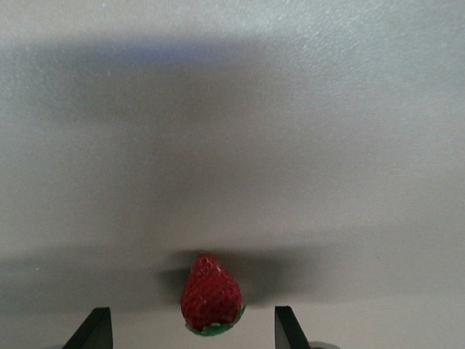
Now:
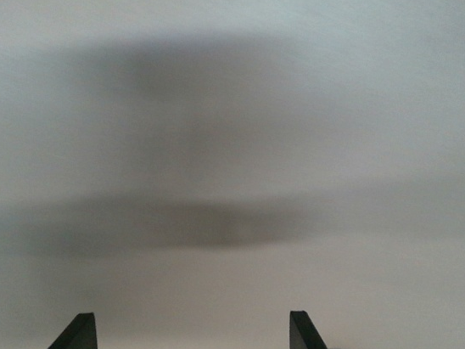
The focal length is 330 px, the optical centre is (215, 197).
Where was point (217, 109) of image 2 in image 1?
[106, 126]
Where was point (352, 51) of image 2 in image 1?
[288, 42]
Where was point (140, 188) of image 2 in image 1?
[15, 235]
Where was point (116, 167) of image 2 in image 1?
out of view
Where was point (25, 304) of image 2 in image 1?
out of view
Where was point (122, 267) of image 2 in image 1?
[8, 336]
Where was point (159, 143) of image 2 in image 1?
[32, 175]
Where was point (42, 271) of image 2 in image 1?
out of view
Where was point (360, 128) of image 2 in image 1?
[307, 151]
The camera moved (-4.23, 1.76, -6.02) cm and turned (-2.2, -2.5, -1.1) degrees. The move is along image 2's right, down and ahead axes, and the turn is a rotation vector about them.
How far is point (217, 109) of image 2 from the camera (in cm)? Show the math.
Match in image 1: (106, 126)
Lens distortion: small
With the camera's turn undone = (106, 126) rotated by (2.2, 2.5, 1.1) degrees = (122, 112)
Parallax in x = 122 - 217 = -95 px
Pixels from centre = 122 - 215 = -93 px
Depth = (focal length * move right - pixels from centre * move ahead) / parallax = (330 * (-4.23) - (-93) * (-6.02)) / (-95) = (-1395.9 - 559.86) / (-95) = -1955.76 / (-95) = 20.6 cm
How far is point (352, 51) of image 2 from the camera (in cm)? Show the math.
Match in image 1: (288, 42)
Lens distortion: small
With the camera's turn undone = (288, 42) rotated by (2.2, 2.5, 1.1) degrees = (308, 26)
Parallax in x = 308 - 352 = -44 px
Pixels from centre = 308 - 215 = 93 px
Depth = (focal length * move right - pixels from centre * move ahead) / parallax = (330 * (-4.23) - 93 * (-6.02)) / (-44) = (-1395.9 - (-559.86)) / (-44) = -836.04 / (-44) = 19.0 cm
